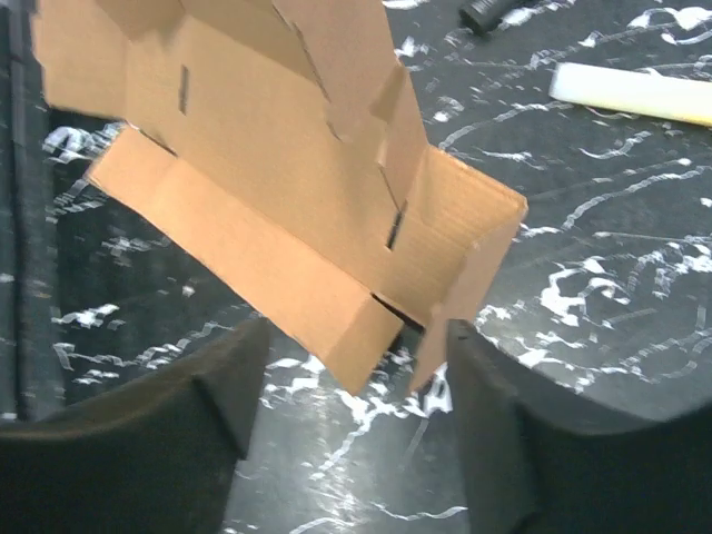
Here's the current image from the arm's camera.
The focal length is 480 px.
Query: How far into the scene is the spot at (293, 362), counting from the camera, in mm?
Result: approximately 292 millimeters
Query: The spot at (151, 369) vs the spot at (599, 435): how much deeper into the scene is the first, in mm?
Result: approximately 261 millimeters
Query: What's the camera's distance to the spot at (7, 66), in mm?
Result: approximately 396 millimeters
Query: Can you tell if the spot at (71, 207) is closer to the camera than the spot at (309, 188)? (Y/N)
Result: N
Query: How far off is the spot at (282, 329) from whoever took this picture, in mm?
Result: approximately 273 millimeters
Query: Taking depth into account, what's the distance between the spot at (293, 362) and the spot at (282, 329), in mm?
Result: approximately 29 millimeters
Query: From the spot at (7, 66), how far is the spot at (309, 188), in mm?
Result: approximately 301 millimeters
